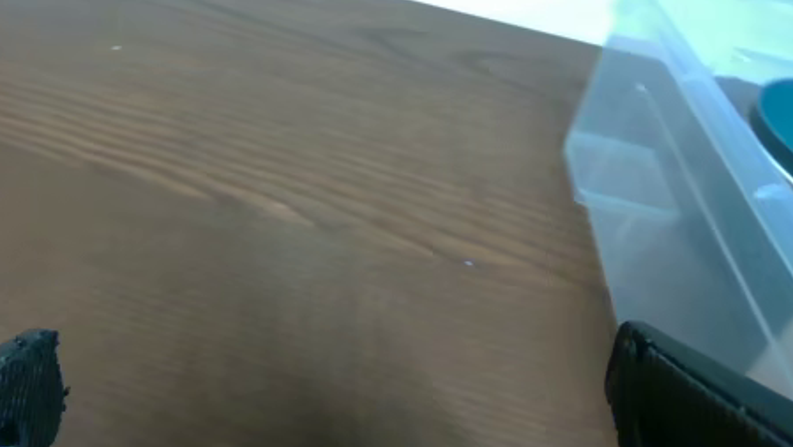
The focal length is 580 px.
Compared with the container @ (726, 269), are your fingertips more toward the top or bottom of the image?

The fingertips are closer to the bottom edge than the container @ (726, 269).

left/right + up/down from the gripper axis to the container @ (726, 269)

Move 15.6 cm right and 6.4 cm down.

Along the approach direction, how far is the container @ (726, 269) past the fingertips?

That'd be 10.6 cm.

